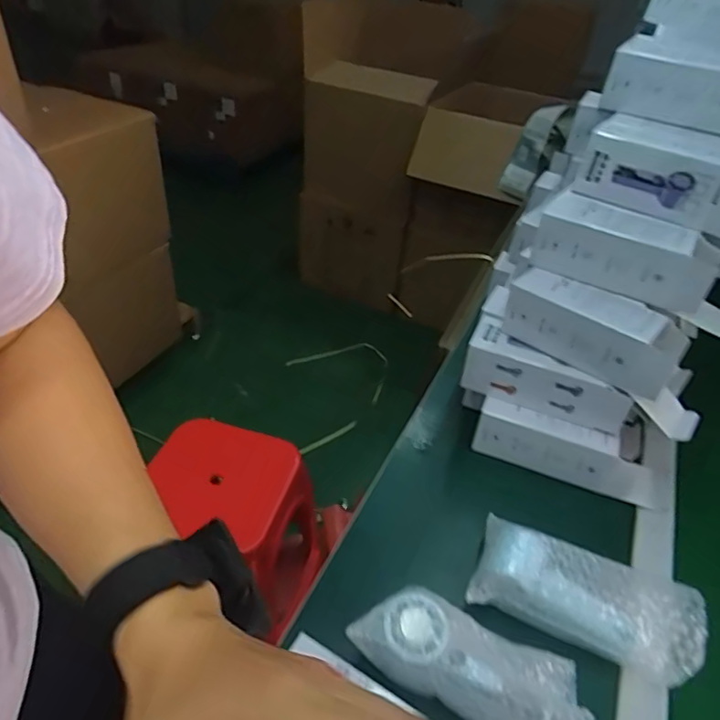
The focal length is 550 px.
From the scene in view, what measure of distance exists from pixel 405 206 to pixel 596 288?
4.453 feet

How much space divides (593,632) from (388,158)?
5.235ft

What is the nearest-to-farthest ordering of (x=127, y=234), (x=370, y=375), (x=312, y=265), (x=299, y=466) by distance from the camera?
(x=299, y=466) < (x=127, y=234) < (x=370, y=375) < (x=312, y=265)

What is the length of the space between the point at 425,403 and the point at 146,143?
123.3 centimetres

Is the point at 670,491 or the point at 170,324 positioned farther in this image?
the point at 170,324

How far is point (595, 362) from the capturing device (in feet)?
1.987

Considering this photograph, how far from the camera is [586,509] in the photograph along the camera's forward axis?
68.2cm

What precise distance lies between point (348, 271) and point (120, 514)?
81.28 inches

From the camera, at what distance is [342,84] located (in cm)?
174.6

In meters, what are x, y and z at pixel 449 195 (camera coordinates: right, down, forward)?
(0.286, -0.530, 1.752)

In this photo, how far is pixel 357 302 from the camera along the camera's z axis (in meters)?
2.517

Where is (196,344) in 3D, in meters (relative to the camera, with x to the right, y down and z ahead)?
(-0.584, -0.054, 1.953)

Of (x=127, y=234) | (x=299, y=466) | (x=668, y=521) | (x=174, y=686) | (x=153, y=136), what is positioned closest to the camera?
(x=174, y=686)

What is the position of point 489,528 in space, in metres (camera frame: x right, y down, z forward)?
(0.140, 0.183, 0.592)

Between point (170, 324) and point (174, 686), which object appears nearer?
point (174, 686)

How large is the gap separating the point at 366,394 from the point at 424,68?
1161 mm

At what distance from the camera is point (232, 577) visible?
298 mm

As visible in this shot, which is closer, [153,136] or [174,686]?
[174,686]

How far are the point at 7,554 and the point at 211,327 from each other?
5.407ft

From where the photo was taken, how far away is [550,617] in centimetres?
50.6

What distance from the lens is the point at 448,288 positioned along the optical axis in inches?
78.32

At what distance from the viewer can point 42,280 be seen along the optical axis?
0.805 feet

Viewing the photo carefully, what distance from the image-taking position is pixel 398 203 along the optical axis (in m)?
1.911
